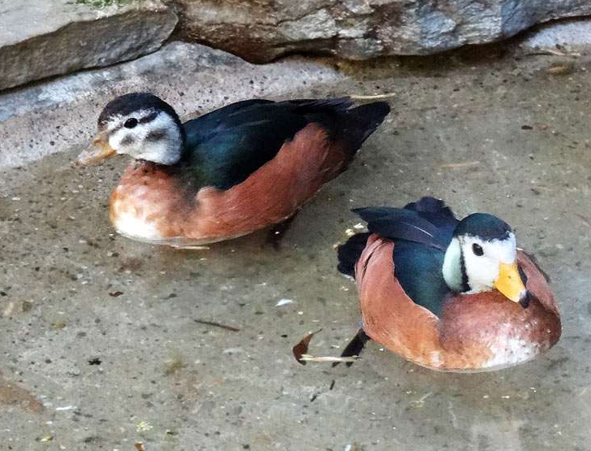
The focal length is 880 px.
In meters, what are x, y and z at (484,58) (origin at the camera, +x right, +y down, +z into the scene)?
(1.05, -0.93, 4.93)

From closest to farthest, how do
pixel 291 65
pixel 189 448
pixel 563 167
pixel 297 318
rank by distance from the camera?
pixel 189 448
pixel 297 318
pixel 563 167
pixel 291 65

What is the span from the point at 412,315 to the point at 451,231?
0.42 m

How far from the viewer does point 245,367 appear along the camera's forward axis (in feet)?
10.5

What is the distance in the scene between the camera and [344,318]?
3392 millimetres

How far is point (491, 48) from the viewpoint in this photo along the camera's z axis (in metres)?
4.97

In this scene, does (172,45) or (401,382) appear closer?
(401,382)

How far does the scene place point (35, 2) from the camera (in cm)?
449

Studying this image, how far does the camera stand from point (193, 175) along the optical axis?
3689mm

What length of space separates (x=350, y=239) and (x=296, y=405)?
775 mm

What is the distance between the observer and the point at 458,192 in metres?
4.03

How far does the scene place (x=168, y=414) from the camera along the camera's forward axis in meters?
3.01

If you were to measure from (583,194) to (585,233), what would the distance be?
0.29 m

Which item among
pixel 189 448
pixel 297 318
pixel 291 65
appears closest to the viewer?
pixel 189 448

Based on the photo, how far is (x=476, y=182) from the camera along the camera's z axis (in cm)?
408

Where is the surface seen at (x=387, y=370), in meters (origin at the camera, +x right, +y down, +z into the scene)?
(0.33, 0.52, 3.15)

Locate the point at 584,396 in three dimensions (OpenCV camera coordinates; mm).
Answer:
(970, 577, 2975)

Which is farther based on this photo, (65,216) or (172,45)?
(172,45)

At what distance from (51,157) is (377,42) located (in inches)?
71.8

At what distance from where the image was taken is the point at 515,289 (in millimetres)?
2820

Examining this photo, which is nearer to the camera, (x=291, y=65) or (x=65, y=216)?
(x=65, y=216)

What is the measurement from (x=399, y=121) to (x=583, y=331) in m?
1.67

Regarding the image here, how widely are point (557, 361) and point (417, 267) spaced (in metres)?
0.60
